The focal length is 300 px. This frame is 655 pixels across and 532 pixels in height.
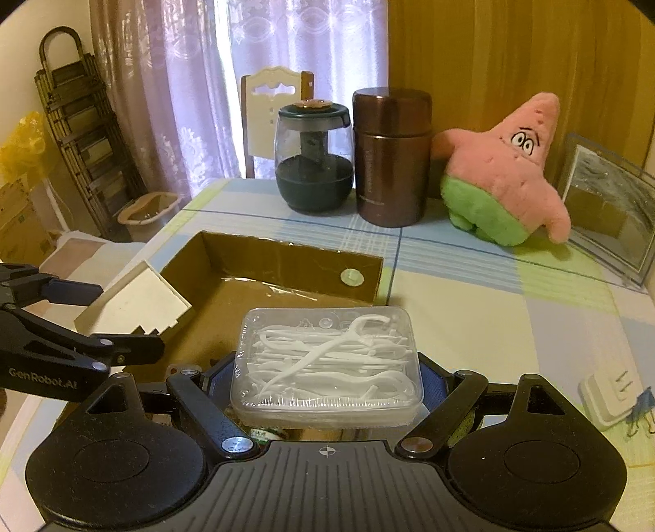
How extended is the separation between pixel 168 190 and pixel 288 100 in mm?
1148

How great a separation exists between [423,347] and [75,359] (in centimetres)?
27.5

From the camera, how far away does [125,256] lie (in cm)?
85.3

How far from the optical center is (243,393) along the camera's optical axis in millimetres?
106

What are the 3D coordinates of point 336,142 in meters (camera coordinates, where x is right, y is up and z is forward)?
(0.015, 0.201, 0.406)

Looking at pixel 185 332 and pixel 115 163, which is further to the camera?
pixel 115 163

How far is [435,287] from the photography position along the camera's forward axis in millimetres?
338

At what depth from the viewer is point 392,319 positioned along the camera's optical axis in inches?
5.23

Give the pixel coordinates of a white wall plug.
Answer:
[610,393]

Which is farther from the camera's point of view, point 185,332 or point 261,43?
point 261,43

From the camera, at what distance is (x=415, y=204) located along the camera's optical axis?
1.362 feet

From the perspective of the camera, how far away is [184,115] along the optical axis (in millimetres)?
1319

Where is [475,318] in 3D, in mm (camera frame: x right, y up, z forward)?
(160, -39, 300)

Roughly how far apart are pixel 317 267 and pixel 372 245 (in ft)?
0.38

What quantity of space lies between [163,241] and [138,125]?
1595 mm

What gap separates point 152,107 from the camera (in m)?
1.31

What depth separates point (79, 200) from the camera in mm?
1346

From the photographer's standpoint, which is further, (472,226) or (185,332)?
(472,226)
